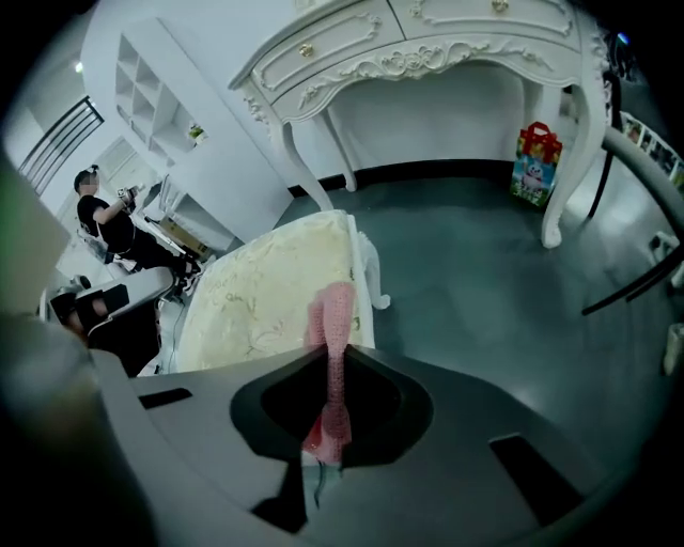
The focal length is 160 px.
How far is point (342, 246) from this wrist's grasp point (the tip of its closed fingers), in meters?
0.100

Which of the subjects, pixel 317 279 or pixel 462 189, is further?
pixel 462 189

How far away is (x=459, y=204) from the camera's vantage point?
606 millimetres

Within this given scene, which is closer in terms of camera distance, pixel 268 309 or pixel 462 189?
pixel 268 309

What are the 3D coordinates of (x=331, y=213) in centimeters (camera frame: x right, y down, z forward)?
(-0.8, -7.2, 20.8)

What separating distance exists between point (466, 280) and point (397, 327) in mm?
281

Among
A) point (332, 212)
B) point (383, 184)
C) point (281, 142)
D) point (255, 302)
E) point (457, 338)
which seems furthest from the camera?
point (383, 184)

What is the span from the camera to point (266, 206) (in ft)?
3.598

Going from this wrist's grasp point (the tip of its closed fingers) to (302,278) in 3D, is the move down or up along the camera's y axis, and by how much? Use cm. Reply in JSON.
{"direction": "up", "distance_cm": 4.2}

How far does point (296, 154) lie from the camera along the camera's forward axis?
1.664ft

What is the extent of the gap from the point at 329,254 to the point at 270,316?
0.085 metres

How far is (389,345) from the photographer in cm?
45.8

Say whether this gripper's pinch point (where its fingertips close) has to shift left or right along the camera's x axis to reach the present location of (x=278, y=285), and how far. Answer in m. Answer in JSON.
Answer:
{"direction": "left", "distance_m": 0.056}

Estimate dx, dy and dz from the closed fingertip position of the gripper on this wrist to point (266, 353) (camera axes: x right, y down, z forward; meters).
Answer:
(-0.058, 0.026, 0.025)

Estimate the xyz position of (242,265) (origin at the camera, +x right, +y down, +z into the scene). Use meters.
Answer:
(-0.141, -0.002, 0.217)

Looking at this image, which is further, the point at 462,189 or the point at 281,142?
the point at 462,189

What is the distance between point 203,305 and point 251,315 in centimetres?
14.3

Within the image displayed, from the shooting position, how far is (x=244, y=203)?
94.5 cm

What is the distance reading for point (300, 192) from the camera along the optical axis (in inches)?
48.72

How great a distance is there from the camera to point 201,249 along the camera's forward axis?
1.619 m

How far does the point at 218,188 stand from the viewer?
784 millimetres

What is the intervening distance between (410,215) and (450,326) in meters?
0.502

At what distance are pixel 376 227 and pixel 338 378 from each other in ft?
2.361

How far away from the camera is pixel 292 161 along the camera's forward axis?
0.509 metres

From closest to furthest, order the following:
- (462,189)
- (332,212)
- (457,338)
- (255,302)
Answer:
(255,302), (332,212), (457,338), (462,189)

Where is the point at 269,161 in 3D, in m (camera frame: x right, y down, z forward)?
(-0.511, -0.791, 1.035)

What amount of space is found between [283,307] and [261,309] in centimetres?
3.0
